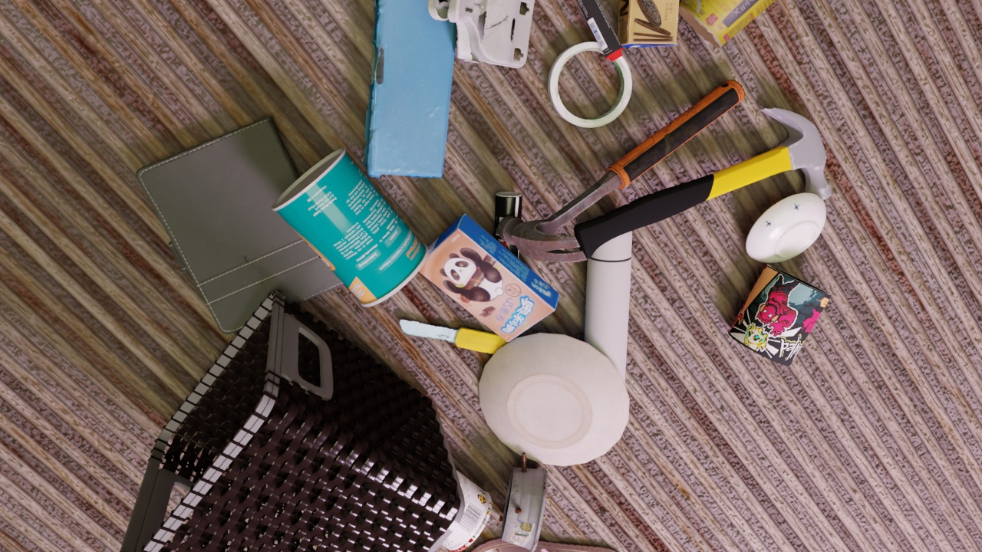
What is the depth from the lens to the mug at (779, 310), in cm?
87.6
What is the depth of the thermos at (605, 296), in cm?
85.7
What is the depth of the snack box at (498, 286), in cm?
82.3
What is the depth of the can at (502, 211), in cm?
82.7
